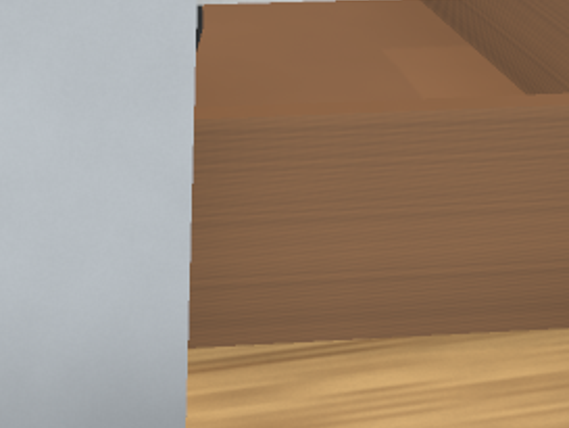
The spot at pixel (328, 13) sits 64 cm from the camera.
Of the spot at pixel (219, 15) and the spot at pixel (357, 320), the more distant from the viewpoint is the spot at pixel (219, 15).
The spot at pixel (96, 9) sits 32 cm from the camera.
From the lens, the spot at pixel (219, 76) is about 56 cm away.
